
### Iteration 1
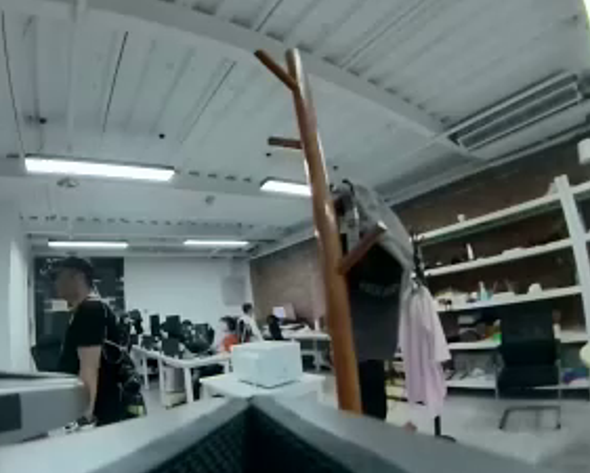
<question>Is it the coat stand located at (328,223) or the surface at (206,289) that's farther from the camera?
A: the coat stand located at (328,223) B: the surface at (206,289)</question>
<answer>B</answer>
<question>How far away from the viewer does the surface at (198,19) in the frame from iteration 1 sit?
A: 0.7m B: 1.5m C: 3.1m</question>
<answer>B</answer>

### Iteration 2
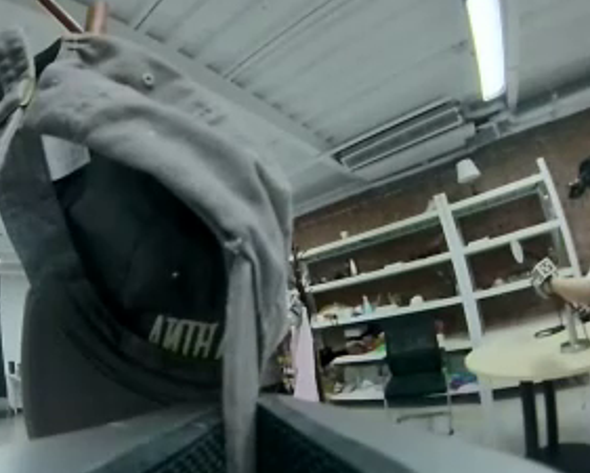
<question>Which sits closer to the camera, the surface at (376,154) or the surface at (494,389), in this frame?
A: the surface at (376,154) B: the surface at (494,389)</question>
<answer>B</answer>
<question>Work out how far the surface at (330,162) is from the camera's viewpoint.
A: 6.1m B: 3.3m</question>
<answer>B</answer>
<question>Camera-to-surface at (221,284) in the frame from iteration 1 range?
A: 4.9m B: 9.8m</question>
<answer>A</answer>
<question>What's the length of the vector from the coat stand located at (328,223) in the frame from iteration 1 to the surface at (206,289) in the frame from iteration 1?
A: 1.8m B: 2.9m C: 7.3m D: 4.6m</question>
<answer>D</answer>
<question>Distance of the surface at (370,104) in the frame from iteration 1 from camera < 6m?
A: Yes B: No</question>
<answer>A</answer>
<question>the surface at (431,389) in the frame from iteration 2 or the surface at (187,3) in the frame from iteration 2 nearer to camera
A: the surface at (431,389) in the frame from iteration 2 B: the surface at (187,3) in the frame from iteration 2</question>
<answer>B</answer>
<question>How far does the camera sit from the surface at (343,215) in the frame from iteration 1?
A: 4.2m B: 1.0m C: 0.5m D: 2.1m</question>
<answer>C</answer>
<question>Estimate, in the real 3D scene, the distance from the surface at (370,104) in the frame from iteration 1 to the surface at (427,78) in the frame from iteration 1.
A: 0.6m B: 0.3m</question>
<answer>A</answer>
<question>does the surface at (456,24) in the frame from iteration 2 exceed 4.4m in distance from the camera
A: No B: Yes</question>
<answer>A</answer>
